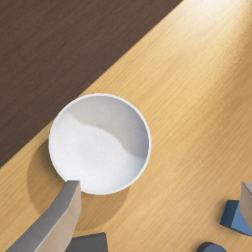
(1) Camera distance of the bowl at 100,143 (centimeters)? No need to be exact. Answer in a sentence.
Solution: Looking through the camera, the bowl at 100,143 is about 40 cm away.
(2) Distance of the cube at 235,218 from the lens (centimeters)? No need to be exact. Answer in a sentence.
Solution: The cube at 235,218 appears at a camera distance of 38 cm.
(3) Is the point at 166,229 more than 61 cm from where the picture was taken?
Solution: No
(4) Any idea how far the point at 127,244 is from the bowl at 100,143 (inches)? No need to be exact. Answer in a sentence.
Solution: A string stretched from the point at 127,244 to the bowl at 100,143 would measure 5 in.
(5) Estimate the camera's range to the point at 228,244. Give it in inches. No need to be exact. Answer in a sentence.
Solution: The distance between the lens and the point at 228,244 is 16 in.
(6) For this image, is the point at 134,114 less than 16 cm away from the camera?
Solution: No
